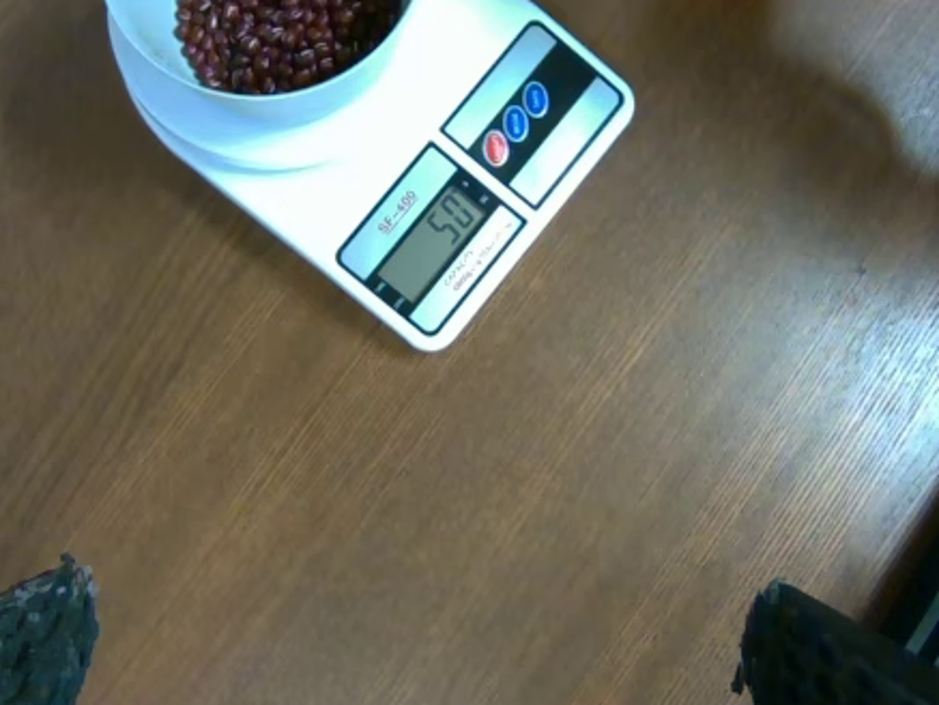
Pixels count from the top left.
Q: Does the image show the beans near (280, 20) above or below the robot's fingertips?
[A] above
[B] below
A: A
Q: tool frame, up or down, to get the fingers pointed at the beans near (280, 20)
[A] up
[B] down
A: A
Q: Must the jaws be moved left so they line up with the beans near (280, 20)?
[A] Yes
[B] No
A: A
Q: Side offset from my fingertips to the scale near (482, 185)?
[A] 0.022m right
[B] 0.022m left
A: A
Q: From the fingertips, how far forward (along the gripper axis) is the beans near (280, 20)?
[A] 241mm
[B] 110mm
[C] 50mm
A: A
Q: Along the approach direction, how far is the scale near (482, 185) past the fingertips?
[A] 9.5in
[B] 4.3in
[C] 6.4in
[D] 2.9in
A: A
